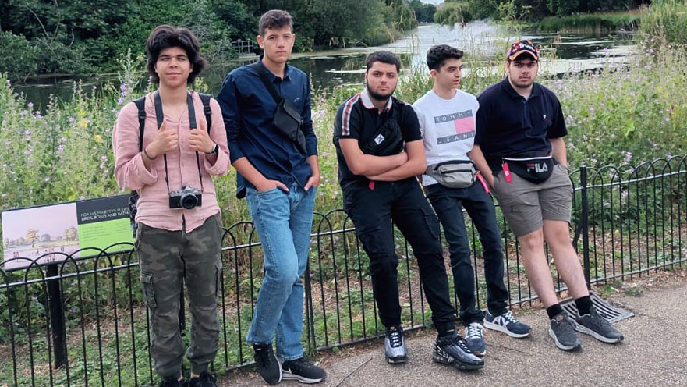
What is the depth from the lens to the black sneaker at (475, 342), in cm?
424.6
